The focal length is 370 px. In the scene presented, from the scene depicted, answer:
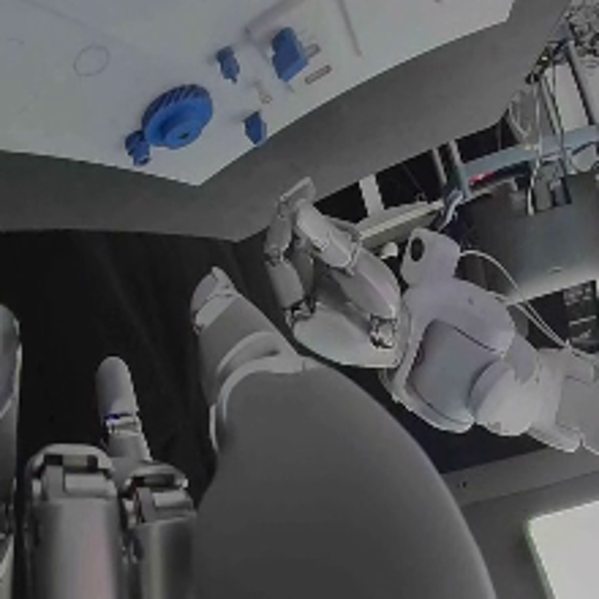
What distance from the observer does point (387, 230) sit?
1.83 m

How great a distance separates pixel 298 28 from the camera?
25.8cm

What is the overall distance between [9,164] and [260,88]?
0.709 ft

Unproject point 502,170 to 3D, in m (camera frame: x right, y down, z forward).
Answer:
(0.845, -0.458, 1.448)

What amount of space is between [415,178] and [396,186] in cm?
11.9

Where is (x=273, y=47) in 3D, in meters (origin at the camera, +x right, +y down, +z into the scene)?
(-0.012, -0.150, 0.259)

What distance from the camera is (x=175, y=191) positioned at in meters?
0.45

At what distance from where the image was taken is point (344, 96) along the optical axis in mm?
415

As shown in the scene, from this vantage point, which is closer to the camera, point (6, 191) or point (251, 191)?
point (6, 191)

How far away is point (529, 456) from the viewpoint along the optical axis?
103.47 inches

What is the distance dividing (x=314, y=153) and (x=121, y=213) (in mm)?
284

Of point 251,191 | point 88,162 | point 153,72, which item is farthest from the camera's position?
point 251,191

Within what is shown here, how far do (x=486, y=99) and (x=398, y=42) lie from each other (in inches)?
11.94

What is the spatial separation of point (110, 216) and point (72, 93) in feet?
0.75

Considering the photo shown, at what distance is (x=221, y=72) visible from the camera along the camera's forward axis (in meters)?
0.26

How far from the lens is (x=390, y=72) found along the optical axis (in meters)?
0.39

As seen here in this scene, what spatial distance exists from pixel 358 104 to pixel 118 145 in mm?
285

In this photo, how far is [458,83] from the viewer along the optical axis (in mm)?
467

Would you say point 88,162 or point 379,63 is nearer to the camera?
point 88,162

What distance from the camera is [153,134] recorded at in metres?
0.28

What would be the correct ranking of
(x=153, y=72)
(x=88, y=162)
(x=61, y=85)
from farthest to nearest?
1. (x=88, y=162)
2. (x=153, y=72)
3. (x=61, y=85)

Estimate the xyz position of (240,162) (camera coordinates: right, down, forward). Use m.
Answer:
(-0.070, -0.144, 0.471)

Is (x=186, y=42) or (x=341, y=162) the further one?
(x=341, y=162)
